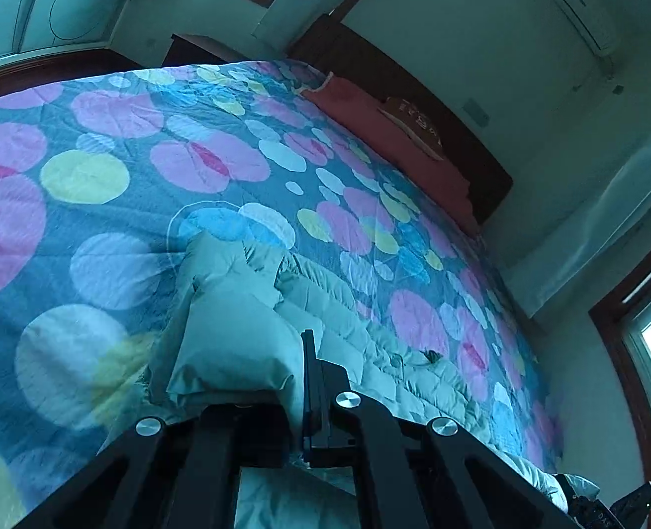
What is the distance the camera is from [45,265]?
15.7 cm

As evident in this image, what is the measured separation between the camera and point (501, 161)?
1563 mm

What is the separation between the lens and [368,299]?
42.1 centimetres

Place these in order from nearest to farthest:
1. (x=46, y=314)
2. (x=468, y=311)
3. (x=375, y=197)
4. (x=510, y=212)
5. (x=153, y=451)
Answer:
1. (x=153, y=451)
2. (x=46, y=314)
3. (x=468, y=311)
4. (x=375, y=197)
5. (x=510, y=212)

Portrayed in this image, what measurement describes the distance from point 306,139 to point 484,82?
134.5cm

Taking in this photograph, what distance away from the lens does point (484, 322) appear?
700 millimetres

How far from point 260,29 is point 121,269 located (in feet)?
4.67

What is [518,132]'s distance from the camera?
1.44 metres

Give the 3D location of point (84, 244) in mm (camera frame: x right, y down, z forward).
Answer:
(-192, -16, 192)

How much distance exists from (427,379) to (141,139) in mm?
481

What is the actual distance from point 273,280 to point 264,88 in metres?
0.77

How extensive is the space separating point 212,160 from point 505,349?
80.1 cm

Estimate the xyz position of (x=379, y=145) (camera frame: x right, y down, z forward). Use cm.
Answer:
(21.9, -46.5, 113.7)

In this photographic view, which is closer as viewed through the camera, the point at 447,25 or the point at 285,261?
the point at 285,261

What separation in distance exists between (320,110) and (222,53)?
67.0cm

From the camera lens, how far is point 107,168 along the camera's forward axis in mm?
254

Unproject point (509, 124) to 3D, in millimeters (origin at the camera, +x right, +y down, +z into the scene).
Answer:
(1094, -808, 1430)

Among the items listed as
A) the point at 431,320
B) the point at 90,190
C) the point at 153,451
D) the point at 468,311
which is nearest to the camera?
the point at 153,451

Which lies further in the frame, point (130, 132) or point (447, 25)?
point (447, 25)

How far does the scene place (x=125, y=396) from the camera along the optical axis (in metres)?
0.15

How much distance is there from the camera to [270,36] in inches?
45.09

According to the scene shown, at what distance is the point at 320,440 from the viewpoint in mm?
69
